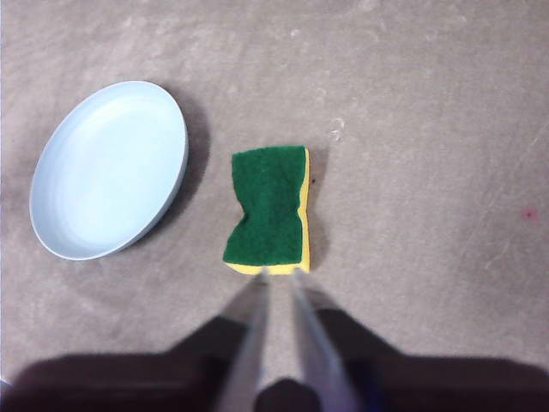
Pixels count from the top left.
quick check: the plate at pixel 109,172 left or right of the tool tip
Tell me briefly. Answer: The plate at pixel 109,172? left.
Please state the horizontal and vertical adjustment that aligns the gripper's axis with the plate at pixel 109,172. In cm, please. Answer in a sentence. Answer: It's 18.5 centimetres to the left and 4.6 centimetres down in the gripper's frame.
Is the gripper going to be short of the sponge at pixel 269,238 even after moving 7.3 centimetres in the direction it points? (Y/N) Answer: Y.
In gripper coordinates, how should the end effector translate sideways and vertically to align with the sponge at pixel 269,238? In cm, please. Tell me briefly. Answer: It's 0.8 centimetres to the left and 5.8 centimetres down.
